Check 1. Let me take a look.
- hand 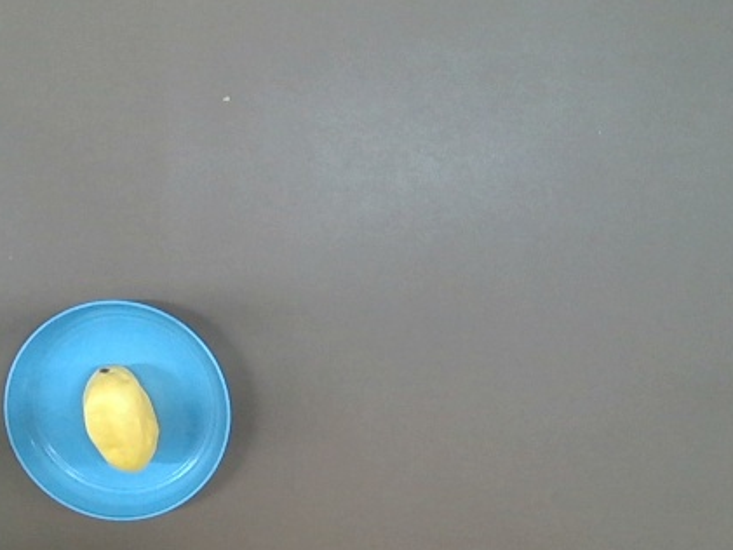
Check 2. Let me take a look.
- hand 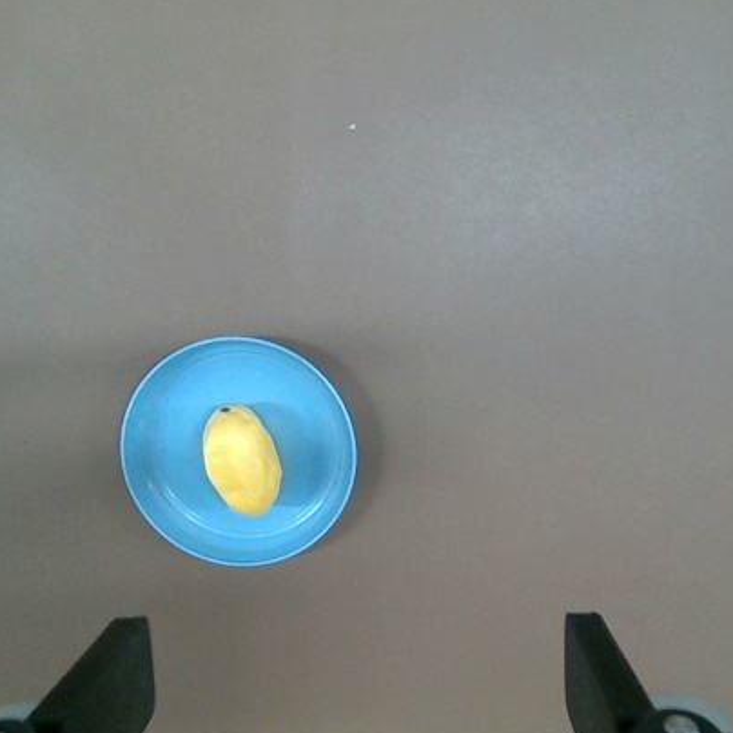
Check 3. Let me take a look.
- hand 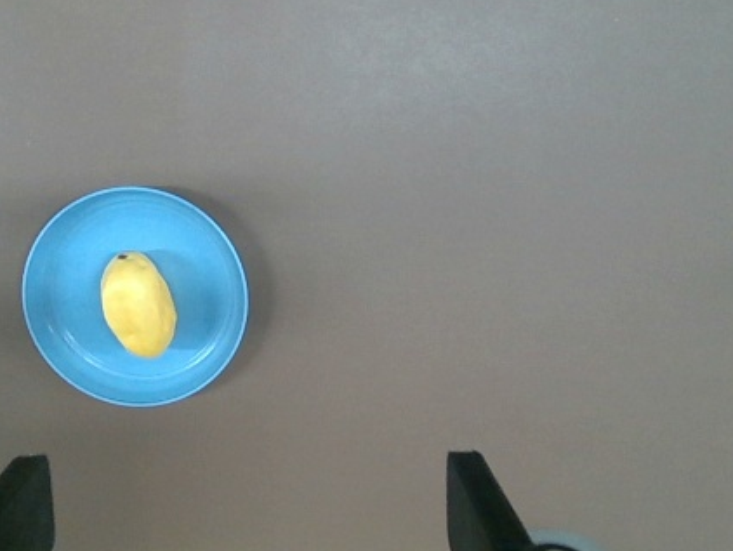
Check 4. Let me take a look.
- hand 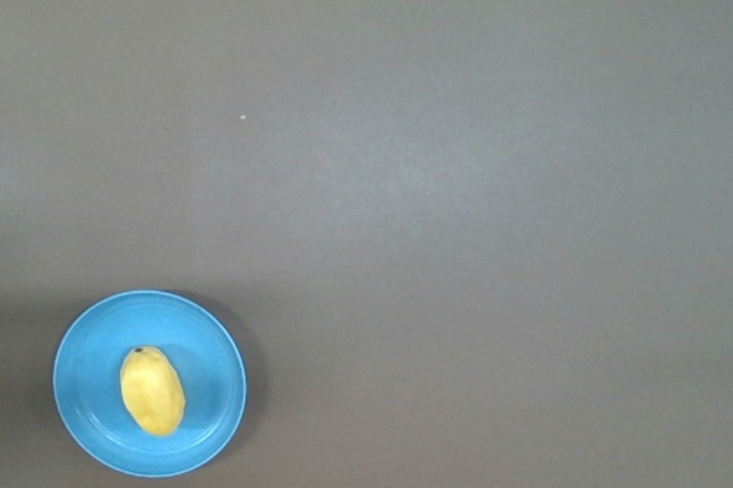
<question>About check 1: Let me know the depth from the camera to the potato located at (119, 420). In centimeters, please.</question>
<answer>53.5</answer>
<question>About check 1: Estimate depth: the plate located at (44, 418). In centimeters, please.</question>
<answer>59.9</answer>
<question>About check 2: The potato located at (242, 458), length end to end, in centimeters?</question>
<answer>8.7</answer>
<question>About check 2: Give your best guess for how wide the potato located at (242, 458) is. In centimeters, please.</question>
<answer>5.8</answer>
